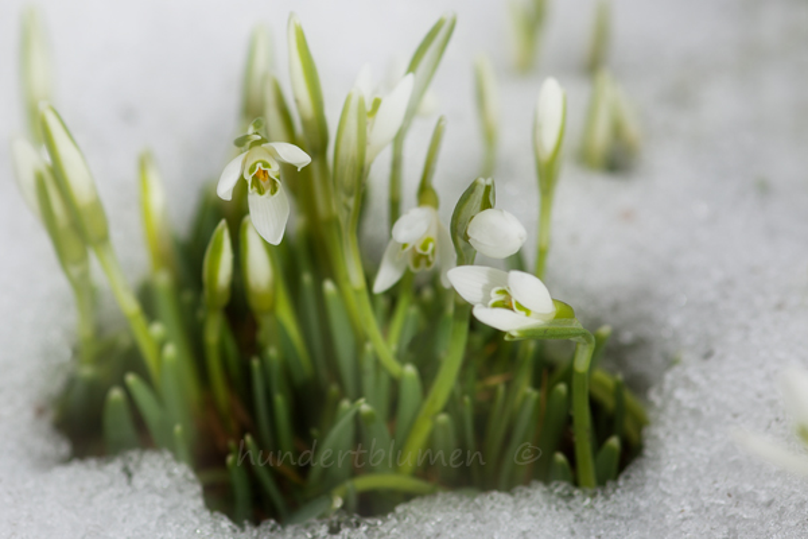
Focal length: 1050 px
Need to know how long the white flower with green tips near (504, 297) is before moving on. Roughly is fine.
1 inch.

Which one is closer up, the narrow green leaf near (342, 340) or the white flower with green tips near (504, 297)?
The white flower with green tips.

